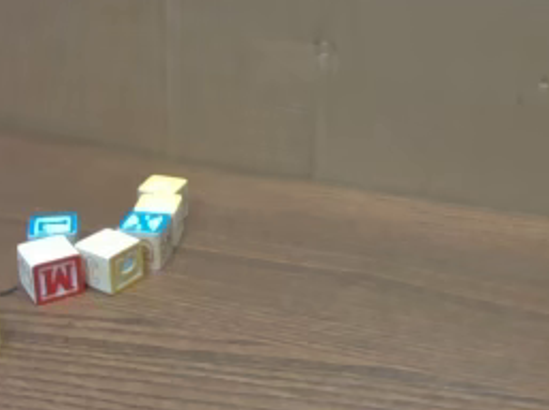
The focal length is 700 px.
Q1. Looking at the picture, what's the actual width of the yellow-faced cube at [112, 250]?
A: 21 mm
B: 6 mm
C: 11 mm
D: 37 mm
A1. D

